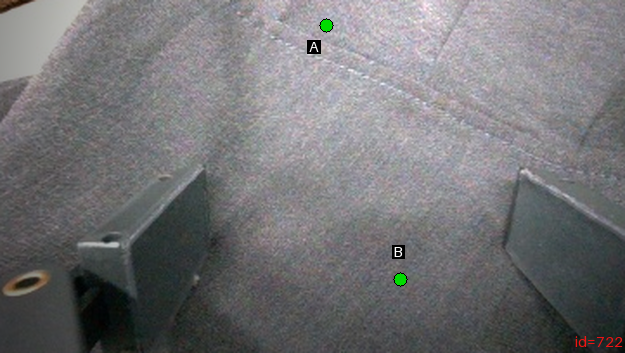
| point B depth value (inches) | 3.9 |
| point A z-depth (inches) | 4.8 |
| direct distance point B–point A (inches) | 3.3 |
